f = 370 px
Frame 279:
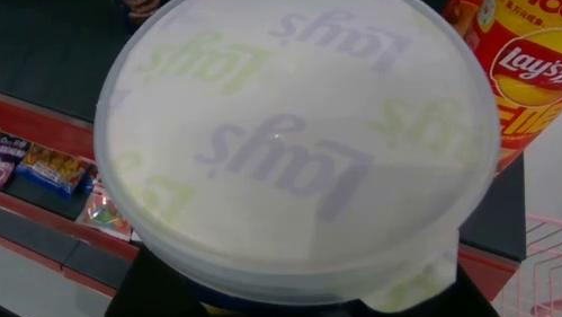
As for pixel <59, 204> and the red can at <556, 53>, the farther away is pixel <59, 204>.
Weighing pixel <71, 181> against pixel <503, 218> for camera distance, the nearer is pixel <503, 218>.
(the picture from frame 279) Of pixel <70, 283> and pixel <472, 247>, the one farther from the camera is pixel <70, 283>.
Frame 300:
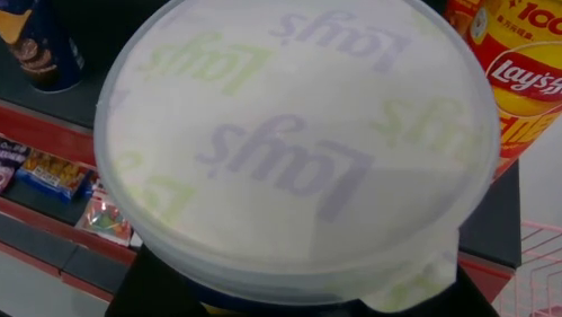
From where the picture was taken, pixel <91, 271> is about one hundred eight centimetres away.
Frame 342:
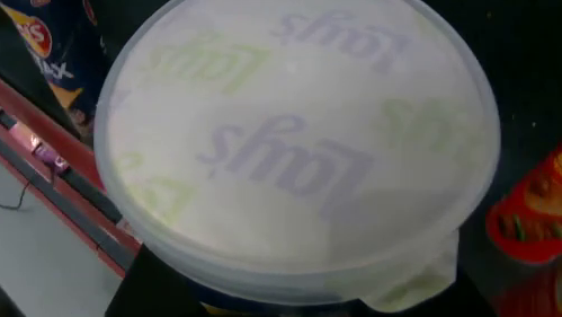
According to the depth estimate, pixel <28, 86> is forty-six centimetres from the camera.
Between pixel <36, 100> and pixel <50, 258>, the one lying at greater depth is pixel <50, 258>.
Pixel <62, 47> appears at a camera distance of twenty-eight centimetres.
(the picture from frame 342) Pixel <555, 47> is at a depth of thirty-five centimetres.
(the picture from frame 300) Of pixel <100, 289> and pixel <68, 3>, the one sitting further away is pixel <100, 289>.
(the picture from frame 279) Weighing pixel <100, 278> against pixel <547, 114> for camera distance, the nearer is pixel <547, 114>.
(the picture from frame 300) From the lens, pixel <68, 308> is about one hundred eight centimetres away.
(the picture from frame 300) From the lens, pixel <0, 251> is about one hundred sixteen centimetres away.
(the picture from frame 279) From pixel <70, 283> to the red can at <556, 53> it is one hundred thirty centimetres.
